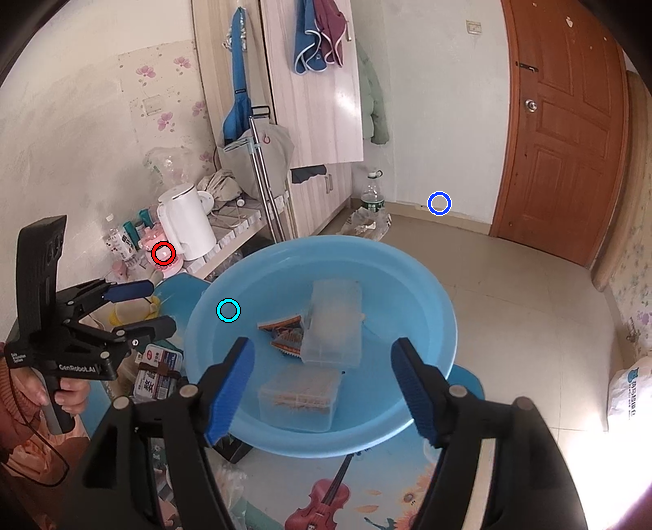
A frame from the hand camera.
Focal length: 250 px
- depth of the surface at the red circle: 61 cm
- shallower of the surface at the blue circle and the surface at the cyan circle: The surface at the cyan circle
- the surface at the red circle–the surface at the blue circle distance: 151 cm
